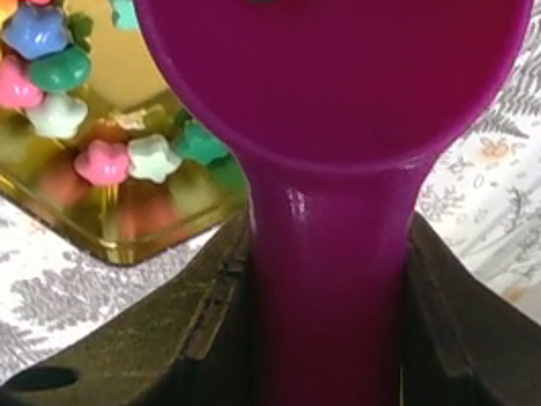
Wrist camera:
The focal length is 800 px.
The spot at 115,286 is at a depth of 45.6 centimeters.
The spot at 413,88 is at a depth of 11.0 centimeters.
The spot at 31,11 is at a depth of 29.2 centimeters.
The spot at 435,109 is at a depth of 10.9 centimeters.
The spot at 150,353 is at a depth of 8.2 centimeters.
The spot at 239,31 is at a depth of 11.2 centimeters.
